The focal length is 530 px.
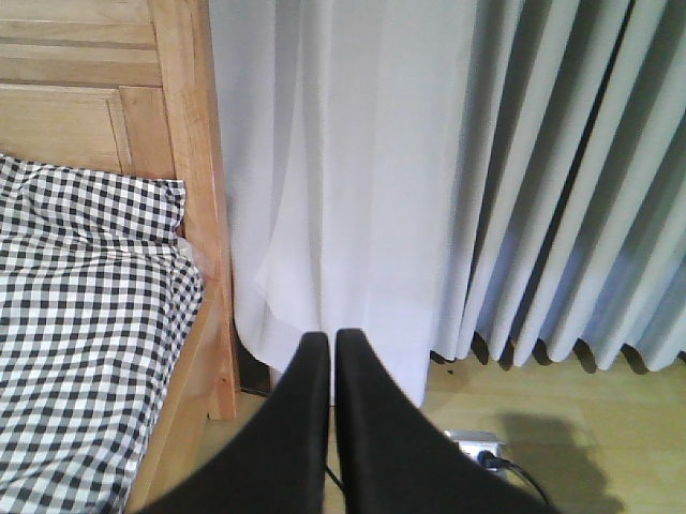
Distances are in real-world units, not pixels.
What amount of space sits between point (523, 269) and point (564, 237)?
0.114 meters

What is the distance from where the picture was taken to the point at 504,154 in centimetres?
103.7

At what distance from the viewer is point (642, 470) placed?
3.715 ft

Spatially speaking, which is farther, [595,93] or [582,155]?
[582,155]

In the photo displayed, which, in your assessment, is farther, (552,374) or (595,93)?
(552,374)

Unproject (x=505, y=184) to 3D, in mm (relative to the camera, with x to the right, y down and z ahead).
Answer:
(343, -97, 1048)

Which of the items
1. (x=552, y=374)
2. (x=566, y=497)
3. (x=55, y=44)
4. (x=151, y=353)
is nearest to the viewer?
(x=151, y=353)

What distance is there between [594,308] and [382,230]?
671 mm

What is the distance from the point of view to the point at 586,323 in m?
1.350

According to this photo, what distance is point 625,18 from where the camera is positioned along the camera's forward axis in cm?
88.0

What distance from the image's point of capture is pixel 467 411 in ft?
4.068

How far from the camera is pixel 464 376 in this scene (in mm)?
1328

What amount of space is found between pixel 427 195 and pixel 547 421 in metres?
0.661

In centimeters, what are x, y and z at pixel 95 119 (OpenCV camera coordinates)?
(-35.6, -17.4, 80.9)

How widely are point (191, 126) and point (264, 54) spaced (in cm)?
18.5

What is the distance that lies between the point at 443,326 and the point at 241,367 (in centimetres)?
47.7

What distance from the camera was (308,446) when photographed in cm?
7.3

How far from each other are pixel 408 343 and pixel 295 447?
1040 mm

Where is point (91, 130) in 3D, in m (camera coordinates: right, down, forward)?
(-0.367, -0.160, 0.820)

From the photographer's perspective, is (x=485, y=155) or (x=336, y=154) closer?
(x=336, y=154)

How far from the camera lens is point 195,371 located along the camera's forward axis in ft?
2.678

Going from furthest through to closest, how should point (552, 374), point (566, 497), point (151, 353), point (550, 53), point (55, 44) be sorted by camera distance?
point (552, 374), point (566, 497), point (550, 53), point (55, 44), point (151, 353)

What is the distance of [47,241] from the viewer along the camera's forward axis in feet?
2.493
